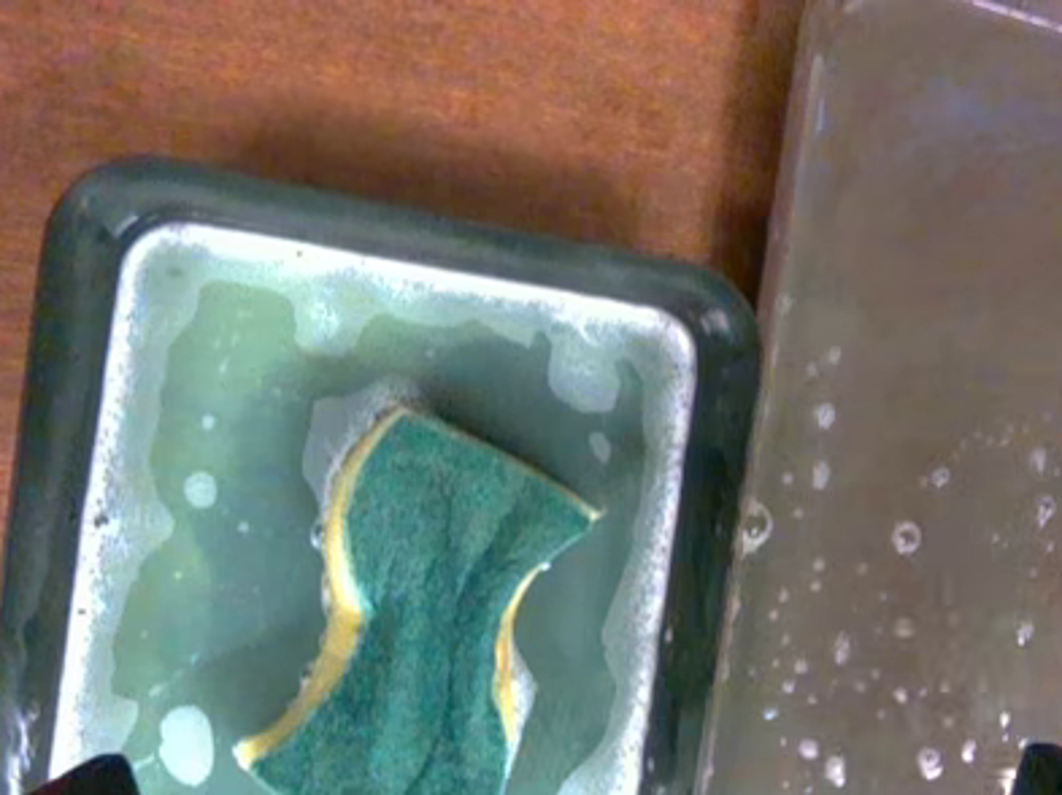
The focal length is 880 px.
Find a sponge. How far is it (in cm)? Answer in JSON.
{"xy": [385, 753], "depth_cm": 24.3}
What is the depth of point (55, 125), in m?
0.250
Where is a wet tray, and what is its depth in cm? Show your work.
Position in the image: (252, 301)
Opposite edges: (10, 543), (713, 650)
Apparent size = sqrt((713 - 10)^2 + (650 - 543)^2) = 711 px
Physical size: about 20.7 cm
Depth = focal length * physical size / apparent size = 880 * 20.7 / 711 = 25.6 cm
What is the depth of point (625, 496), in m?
0.281
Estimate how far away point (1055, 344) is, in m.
0.319
